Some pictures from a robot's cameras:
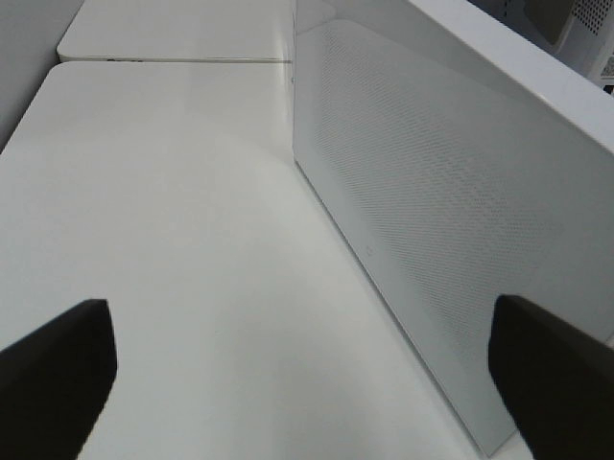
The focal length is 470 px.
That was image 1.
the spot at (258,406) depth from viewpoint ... 35 cm.
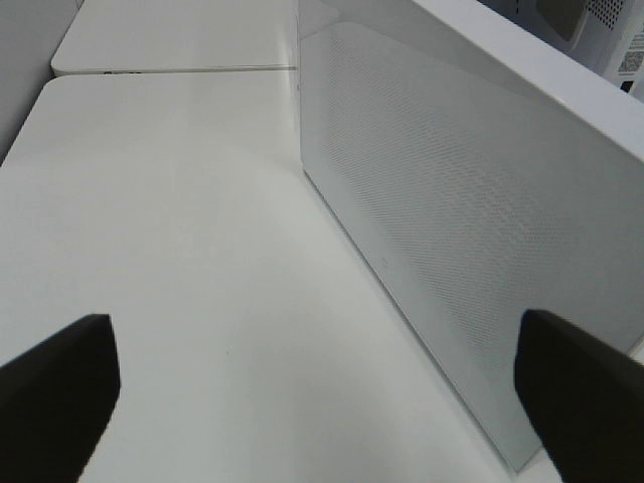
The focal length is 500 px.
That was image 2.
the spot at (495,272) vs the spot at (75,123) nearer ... The spot at (495,272).
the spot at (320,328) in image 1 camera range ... 40 cm.
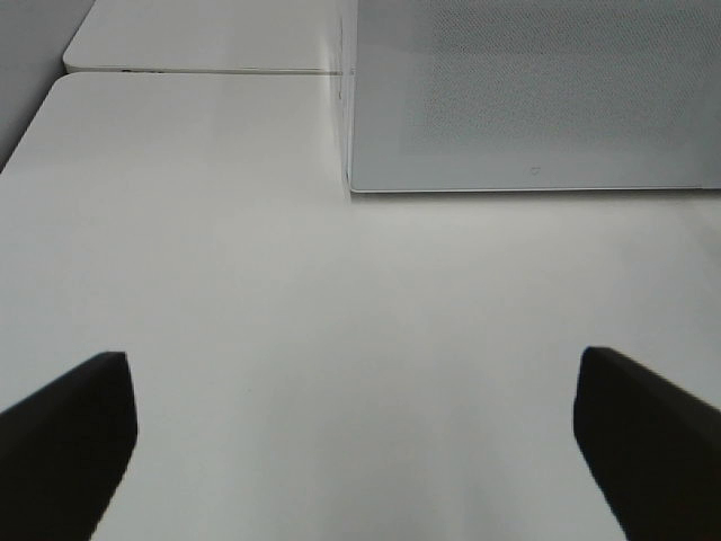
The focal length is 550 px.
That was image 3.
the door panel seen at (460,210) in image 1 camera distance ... 28 cm.
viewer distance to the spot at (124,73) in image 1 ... 67 cm.
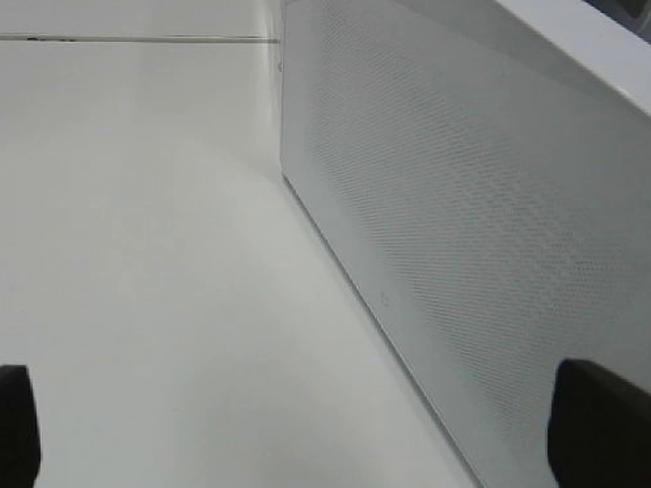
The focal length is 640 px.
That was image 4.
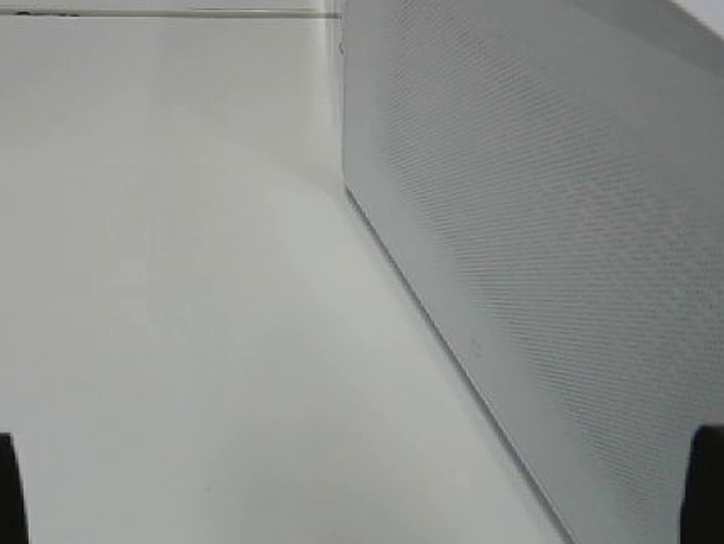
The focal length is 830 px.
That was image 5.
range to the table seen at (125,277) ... 49 cm.
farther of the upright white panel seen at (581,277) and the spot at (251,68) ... The spot at (251,68).
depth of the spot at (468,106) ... 35 cm.
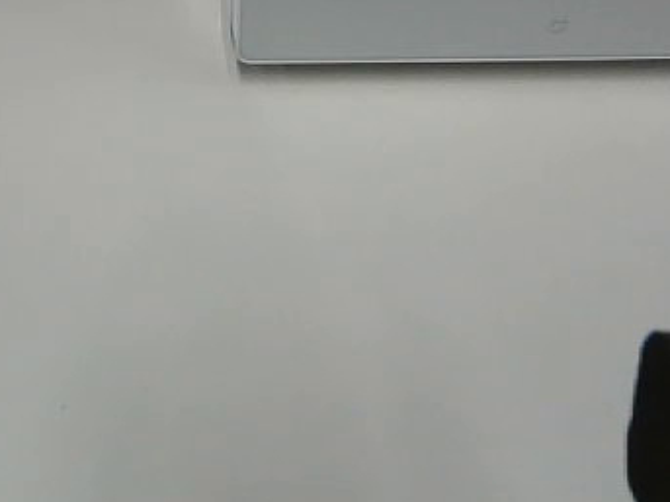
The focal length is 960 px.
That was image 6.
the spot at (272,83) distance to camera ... 52 cm.
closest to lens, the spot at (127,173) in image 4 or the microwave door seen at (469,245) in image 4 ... The microwave door seen at (469,245) in image 4.
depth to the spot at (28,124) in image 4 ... 58 cm.
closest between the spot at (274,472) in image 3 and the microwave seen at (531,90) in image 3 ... The spot at (274,472) in image 3.
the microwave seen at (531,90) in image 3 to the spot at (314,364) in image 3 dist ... 28 cm.
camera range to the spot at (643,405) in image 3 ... 10 cm.
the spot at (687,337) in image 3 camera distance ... 43 cm.
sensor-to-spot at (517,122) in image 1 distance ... 22 cm.
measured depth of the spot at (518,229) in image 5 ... 34 cm.
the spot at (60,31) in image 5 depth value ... 67 cm.
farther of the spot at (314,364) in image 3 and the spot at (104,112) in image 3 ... The spot at (104,112) in image 3.
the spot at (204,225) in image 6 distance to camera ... 46 cm.
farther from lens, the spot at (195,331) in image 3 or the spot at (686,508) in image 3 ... The spot at (195,331) in image 3.
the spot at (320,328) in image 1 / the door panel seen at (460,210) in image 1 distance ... 18 cm.
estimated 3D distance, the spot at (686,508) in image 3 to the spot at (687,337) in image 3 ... 40 cm.
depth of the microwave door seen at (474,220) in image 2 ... 27 cm.
